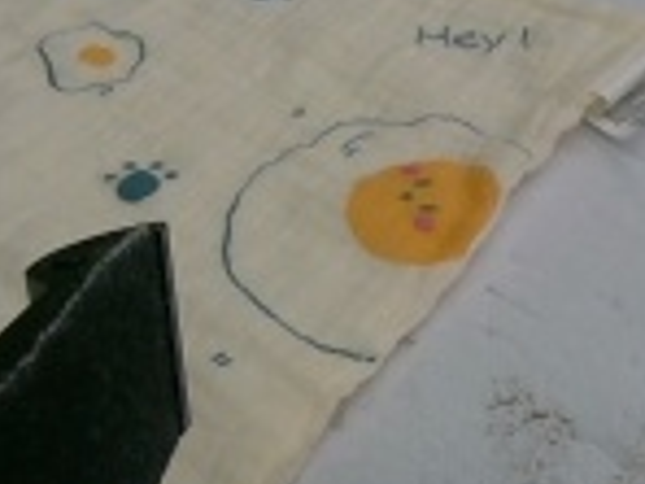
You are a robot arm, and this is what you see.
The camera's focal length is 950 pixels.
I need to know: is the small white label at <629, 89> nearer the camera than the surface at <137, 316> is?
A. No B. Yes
A

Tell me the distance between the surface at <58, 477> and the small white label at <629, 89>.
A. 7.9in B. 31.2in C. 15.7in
A

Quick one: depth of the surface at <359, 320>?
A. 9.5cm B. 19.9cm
B

